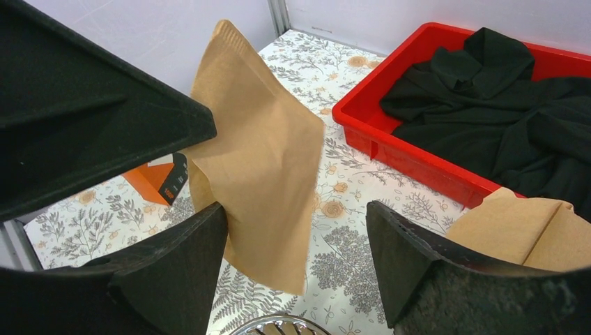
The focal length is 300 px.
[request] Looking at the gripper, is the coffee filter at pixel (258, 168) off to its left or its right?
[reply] It's left for the coffee filter at pixel (258, 168).
